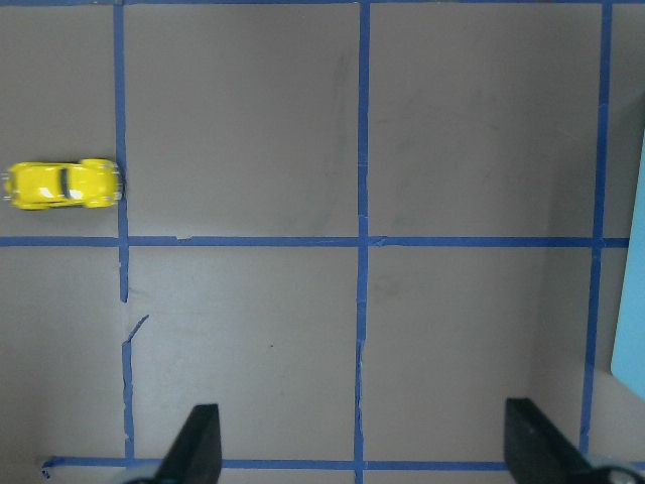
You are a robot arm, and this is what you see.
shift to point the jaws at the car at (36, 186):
left 295 mm, up 85 mm
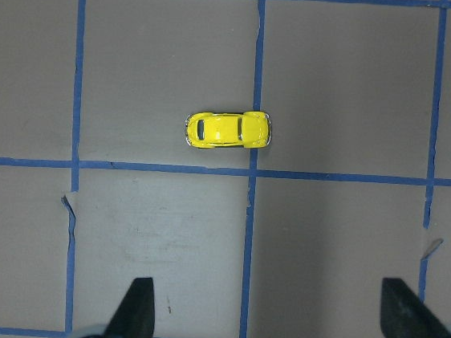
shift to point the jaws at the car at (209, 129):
left 46 mm, up 54 mm
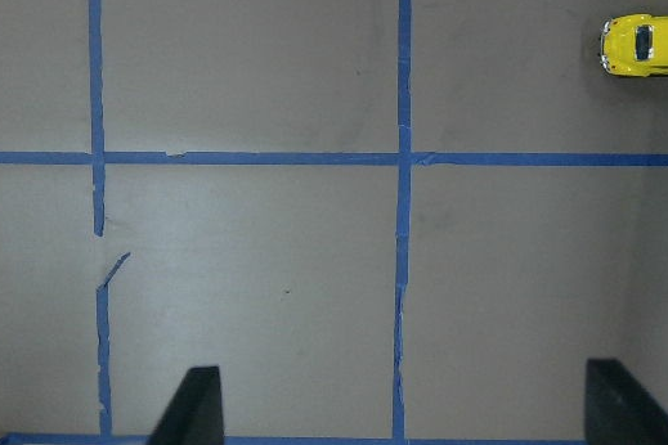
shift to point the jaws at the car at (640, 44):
right 196 mm, up 117 mm
